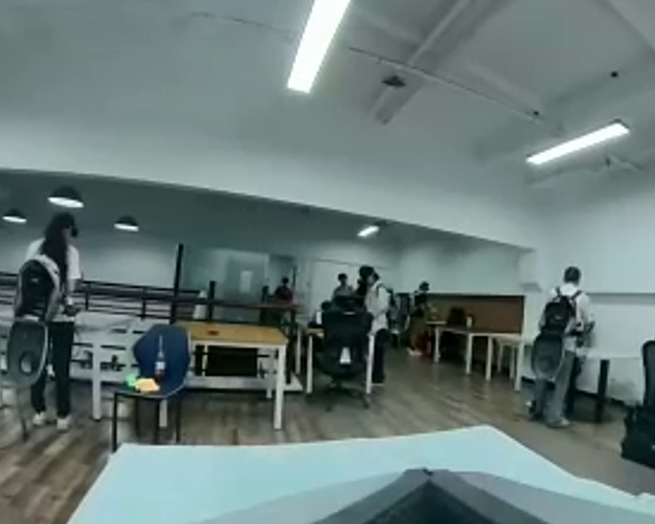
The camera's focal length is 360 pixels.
Query: Find the depth of the surface at [646, 246]. A rough figure will do.
Result: Roughly 10 ft.
Query: From the camera, how far is the surface at [317, 410]? A rough figure will do.
Result: Roughly 11 ft.
Query: Can you measure the surface at [646, 246] to the surface at [317, 410]? A rough figure will do.
Result: Roughly 13 ft.
Query: Range to the surface at [653, 246]? A rough figure will do.
Result: Roughly 10 ft.
Query: If I'm looking through this camera, how far away is the surface at [525, 41]? A rough figure will do.
Result: Roughly 8 ft.
